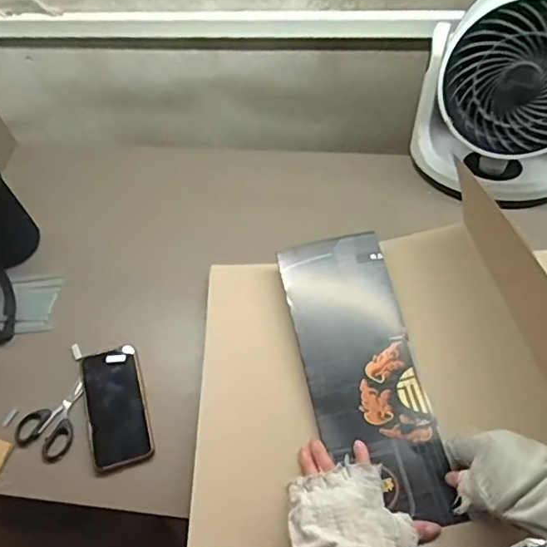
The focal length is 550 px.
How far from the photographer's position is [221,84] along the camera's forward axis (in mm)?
1025

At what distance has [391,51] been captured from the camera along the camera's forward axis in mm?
876

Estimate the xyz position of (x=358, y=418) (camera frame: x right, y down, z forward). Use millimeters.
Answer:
(104, 178, 651)

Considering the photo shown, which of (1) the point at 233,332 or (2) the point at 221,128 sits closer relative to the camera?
(1) the point at 233,332

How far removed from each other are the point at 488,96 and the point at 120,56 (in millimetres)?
620

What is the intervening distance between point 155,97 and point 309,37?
1.079ft

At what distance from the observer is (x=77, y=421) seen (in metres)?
0.70

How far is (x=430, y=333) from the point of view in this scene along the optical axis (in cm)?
75.7

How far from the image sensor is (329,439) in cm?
63.8

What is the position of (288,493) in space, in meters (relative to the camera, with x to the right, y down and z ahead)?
(0.018, 0.253, 0.603)

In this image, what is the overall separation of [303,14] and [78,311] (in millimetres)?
555

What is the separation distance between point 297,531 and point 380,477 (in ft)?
0.37

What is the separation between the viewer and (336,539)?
50.5cm

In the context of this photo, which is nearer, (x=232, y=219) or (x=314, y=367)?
(x=314, y=367)

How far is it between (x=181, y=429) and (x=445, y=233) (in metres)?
0.47

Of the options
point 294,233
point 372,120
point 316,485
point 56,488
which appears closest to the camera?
point 316,485

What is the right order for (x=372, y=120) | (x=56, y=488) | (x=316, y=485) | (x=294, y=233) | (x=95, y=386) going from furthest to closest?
(x=372, y=120) → (x=294, y=233) → (x=95, y=386) → (x=56, y=488) → (x=316, y=485)

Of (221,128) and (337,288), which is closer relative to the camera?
(337,288)

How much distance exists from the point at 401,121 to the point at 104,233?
1.811 feet

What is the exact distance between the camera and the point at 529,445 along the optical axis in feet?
1.81

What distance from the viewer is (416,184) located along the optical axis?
899mm

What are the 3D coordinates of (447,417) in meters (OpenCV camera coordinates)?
(0.244, 0.203, 0.745)

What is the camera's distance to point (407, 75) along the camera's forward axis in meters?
0.91
